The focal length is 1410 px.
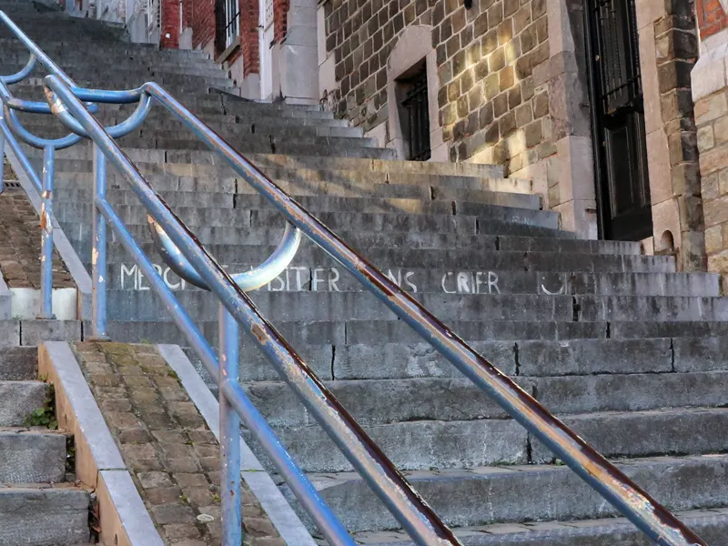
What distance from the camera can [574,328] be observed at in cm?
699

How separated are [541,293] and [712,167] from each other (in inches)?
77.5

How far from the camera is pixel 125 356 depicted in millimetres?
5023

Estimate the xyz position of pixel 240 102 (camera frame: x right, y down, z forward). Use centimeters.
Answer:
(-123, -171, 1416)

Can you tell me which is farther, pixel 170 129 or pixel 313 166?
pixel 170 129

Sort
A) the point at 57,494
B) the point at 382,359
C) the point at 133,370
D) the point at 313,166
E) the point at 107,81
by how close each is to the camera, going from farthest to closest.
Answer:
the point at 107,81 > the point at 313,166 > the point at 382,359 > the point at 133,370 > the point at 57,494

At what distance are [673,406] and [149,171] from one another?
13.9ft

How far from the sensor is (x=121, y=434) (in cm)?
429

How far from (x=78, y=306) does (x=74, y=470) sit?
158 cm

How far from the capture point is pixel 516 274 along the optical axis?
7831mm

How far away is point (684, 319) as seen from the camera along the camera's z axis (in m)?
7.52

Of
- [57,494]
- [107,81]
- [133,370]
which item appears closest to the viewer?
[57,494]

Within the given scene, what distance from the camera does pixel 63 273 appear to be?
21.8 ft

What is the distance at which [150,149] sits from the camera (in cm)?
973

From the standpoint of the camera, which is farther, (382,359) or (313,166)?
(313,166)

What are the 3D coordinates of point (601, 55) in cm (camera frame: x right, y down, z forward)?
(175, -160, 1033)

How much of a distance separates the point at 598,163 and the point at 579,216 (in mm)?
481

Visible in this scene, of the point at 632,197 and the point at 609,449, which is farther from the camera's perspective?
the point at 632,197

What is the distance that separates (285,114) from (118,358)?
370 inches

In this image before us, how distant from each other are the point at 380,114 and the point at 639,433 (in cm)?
917

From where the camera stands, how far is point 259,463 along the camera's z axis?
425 cm

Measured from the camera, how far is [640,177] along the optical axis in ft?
32.7

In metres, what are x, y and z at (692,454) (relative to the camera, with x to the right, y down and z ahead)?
(1.25, 0.69, 5.37)
